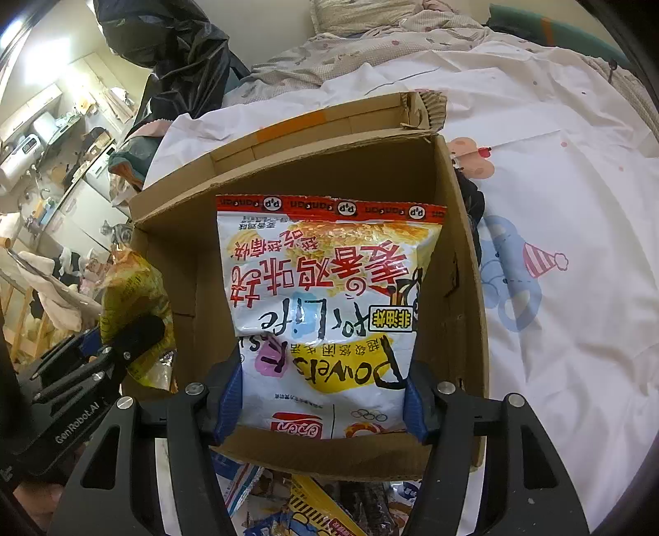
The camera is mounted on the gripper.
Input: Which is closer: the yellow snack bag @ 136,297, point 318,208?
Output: point 318,208
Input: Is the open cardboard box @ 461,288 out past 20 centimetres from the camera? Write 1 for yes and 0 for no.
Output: 0
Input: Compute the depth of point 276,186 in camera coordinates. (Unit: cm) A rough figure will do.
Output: 17 centimetres
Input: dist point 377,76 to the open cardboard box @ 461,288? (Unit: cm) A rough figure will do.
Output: 63 centimetres
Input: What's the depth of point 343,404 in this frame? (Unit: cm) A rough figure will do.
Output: 8 centimetres
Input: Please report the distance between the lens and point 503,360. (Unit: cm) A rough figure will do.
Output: 16 centimetres
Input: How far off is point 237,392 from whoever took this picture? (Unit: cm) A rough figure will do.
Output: 8 centimetres
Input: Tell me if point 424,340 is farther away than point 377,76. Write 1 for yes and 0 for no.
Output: 0
